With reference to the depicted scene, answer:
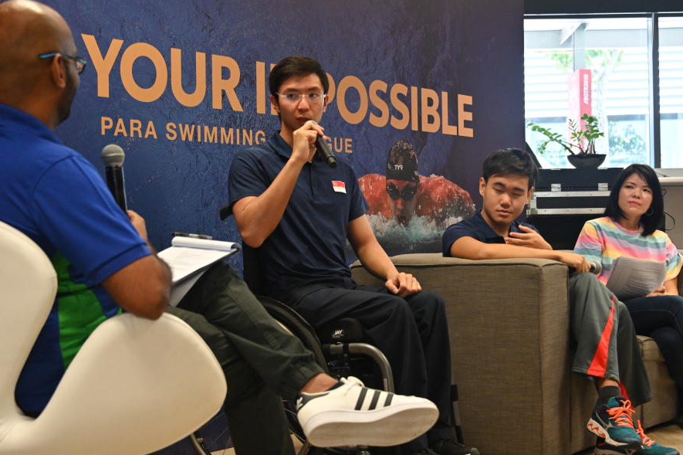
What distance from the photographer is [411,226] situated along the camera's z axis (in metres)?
3.80

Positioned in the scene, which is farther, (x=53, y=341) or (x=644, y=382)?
(x=644, y=382)

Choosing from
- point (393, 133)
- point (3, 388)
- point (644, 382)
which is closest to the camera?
point (3, 388)

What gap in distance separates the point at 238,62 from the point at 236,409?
1.62 meters

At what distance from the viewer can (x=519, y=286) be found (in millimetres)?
2593

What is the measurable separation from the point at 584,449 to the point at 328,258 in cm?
128

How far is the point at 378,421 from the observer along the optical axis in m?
1.58

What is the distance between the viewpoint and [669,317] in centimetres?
318

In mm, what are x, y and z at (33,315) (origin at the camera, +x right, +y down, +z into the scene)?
(-525, 150, 1279)

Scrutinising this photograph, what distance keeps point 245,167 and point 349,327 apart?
62cm

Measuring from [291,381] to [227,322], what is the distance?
0.20 metres

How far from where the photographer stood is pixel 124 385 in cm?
134

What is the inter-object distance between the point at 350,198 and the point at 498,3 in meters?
2.21

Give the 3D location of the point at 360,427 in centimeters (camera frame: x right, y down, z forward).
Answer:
(4, 42, 159)

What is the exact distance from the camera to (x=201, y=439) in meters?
2.58

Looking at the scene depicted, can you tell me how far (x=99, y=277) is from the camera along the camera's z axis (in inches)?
51.5

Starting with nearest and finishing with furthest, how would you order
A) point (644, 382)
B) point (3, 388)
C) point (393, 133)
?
1. point (3, 388)
2. point (644, 382)
3. point (393, 133)

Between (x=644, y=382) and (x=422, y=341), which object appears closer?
(x=422, y=341)

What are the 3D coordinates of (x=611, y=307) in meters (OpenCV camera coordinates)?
(0.99, 0.29, 2.76)

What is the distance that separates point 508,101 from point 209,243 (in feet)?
9.71

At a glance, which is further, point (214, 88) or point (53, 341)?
point (214, 88)

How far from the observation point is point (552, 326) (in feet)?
8.64

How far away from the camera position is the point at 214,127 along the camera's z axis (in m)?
2.94
